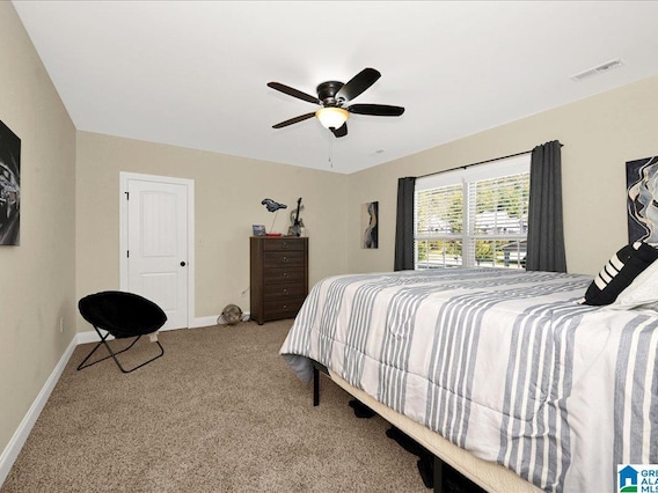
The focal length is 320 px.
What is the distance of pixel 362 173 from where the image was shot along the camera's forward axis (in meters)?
5.65

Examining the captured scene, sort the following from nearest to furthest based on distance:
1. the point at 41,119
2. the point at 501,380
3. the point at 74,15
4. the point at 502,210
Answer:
1. the point at 501,380
2. the point at 74,15
3. the point at 41,119
4. the point at 502,210

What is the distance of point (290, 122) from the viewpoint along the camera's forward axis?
9.03 ft

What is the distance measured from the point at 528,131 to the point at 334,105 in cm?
224

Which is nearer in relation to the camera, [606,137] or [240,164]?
[606,137]

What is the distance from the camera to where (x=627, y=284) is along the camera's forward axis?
1252 mm

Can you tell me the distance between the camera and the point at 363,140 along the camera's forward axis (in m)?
4.12

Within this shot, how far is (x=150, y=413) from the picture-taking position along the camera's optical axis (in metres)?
2.10

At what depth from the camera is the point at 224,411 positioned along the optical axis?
2.14 m

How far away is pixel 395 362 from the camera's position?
4.93ft

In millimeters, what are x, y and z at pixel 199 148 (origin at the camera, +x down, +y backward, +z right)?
(-1367, -4393, -1808)

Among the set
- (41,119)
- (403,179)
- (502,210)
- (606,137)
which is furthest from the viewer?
(403,179)

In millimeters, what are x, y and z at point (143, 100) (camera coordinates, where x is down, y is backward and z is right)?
(-1376, -2941, -1748)

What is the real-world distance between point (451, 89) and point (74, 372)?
13.6ft

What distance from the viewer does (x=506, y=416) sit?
3.51 ft

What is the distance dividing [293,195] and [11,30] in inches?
148

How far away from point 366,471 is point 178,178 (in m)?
4.03

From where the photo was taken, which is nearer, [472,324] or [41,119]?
[472,324]

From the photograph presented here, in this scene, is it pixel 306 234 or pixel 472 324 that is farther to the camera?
pixel 306 234

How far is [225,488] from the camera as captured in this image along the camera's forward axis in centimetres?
145

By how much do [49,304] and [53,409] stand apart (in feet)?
2.57

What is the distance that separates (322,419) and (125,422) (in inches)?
49.1

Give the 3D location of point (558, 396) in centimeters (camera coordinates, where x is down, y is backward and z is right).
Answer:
(44, -96, 68)
